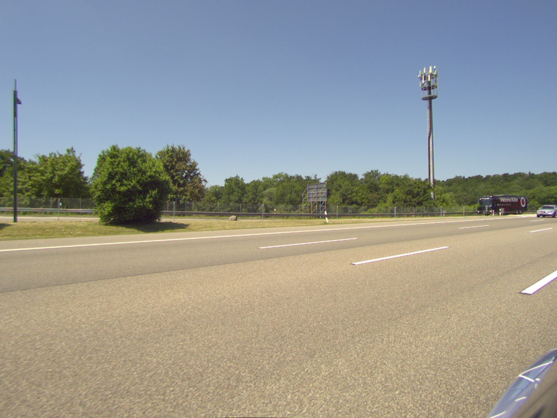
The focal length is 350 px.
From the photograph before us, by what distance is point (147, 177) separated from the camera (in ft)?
74.4

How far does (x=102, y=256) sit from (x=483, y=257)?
420 inches

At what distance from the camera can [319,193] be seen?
52122mm

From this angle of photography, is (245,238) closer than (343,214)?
Yes

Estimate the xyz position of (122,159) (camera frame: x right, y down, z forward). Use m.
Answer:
(-10.39, -3.17, 22.22)

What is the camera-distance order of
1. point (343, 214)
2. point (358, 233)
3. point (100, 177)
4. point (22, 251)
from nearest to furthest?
point (22, 251), point (358, 233), point (100, 177), point (343, 214)

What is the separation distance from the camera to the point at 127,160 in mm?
22286

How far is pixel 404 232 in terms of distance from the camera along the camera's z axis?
1908cm

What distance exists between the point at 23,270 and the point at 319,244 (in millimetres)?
9159

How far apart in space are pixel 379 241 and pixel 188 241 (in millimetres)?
7656

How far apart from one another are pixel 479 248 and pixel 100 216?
20.6 m

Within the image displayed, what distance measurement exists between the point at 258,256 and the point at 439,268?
14.9 feet

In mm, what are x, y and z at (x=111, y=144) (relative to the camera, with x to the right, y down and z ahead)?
(-11432, -4229, 22863)

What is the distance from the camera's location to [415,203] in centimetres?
6409

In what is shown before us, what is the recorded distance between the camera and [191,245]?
1175 centimetres

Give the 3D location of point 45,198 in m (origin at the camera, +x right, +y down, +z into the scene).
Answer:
(-26.43, -1.16, 37.28)

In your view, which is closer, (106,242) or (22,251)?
(22,251)

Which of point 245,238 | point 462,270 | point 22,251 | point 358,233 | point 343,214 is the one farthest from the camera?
point 343,214

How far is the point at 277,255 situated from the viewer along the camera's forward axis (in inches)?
393

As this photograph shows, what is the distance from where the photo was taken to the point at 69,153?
40.1 meters

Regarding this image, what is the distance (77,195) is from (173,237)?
32821 millimetres

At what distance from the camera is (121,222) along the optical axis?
22.9 m

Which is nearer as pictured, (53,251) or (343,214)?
(53,251)
